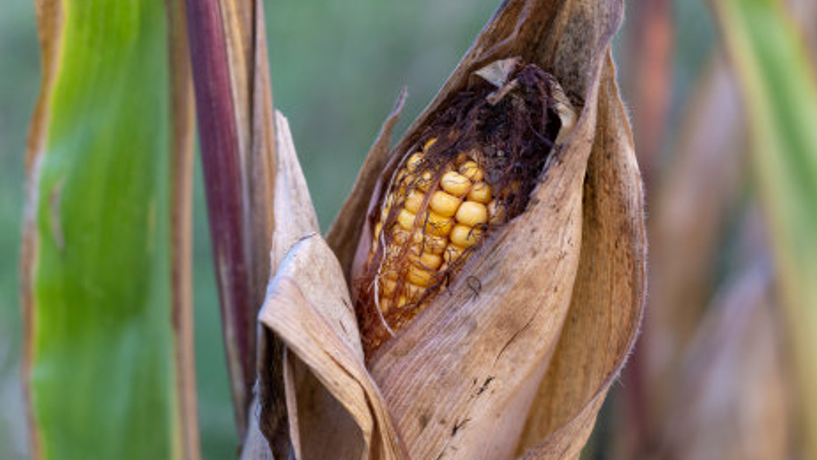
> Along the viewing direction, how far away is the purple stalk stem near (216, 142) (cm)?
Roughly 36.2 centimeters from the viewpoint.
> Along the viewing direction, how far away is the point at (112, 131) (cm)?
Roughly 40.5 centimeters from the viewpoint.
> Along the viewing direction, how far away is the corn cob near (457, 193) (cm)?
Roughly 33.7 centimeters from the viewpoint.
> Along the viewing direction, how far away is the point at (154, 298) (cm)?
Roughly 41.4 centimeters from the viewpoint.
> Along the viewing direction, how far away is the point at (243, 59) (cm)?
Roughly 36.4 centimeters from the viewpoint.
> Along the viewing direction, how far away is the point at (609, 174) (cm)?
Roughly 34.9 centimeters from the viewpoint.
